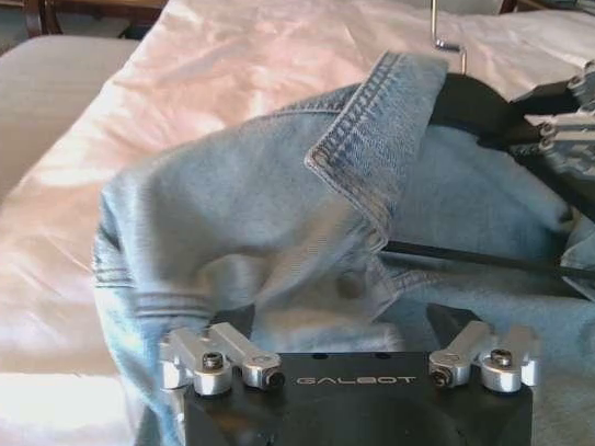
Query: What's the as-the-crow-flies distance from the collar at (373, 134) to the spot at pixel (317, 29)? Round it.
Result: around 87cm
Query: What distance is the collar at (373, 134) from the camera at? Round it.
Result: around 25cm
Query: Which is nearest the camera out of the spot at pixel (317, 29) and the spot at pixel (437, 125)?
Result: the spot at pixel (437, 125)
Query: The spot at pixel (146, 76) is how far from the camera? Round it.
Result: around 70cm
